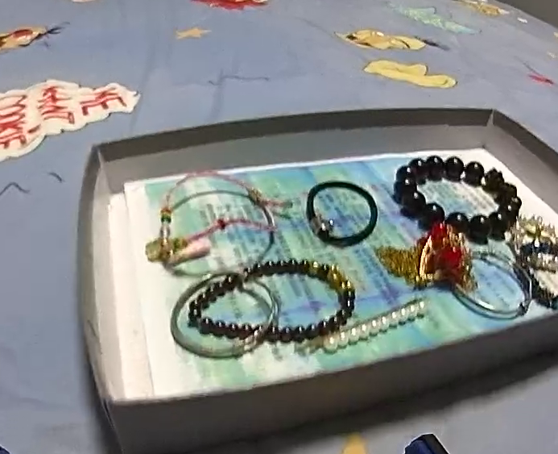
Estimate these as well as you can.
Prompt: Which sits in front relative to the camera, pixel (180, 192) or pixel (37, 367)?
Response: pixel (37, 367)

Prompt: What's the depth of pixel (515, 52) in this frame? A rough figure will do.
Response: 681 millimeters

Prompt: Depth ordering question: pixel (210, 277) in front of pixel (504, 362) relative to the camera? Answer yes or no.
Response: no

